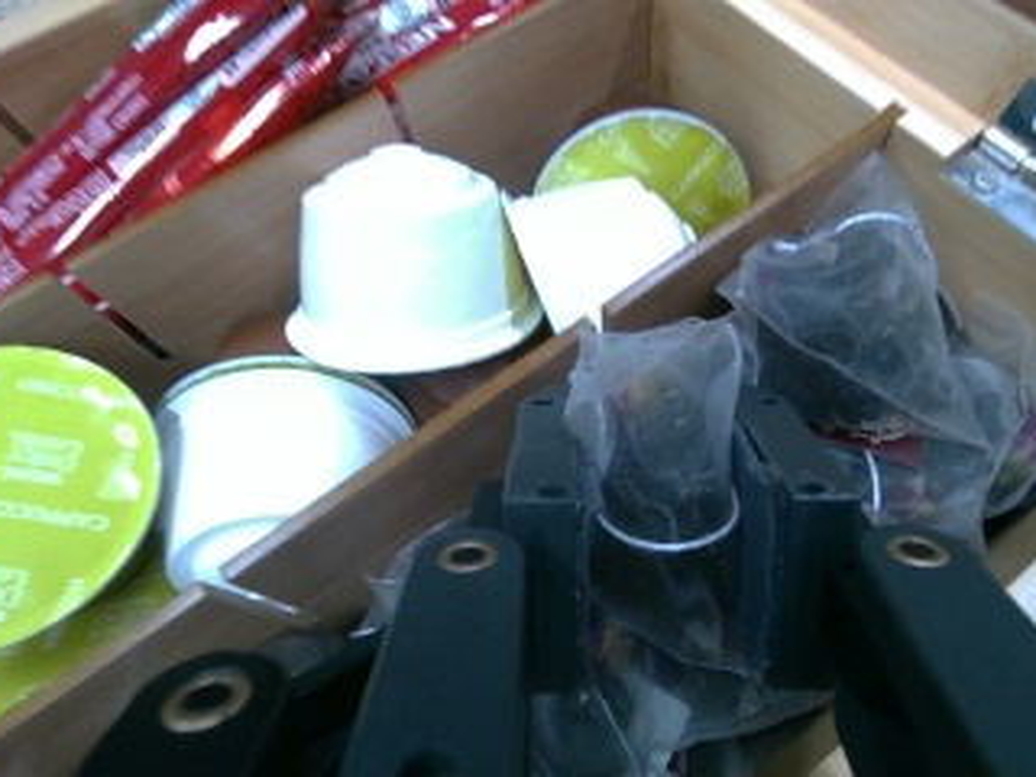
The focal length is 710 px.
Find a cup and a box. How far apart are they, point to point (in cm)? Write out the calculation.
Cup: at (419, 302), depth ≈ 12.9 cm
Box: at (823, 79), depth ≈ 13.6 cm
Difference in the image plane ≈ 8.9 cm
Depth difference = 13.6 - 12.9 = 0.7 cm
Straight-line distance = sqrt(difference in the image plane^2 + depth difference^2) = sqrt(8.9^2 + 0.7^2) = 8.9 cm
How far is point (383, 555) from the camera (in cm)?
11.7
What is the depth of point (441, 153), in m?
0.156
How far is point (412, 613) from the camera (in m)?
0.061
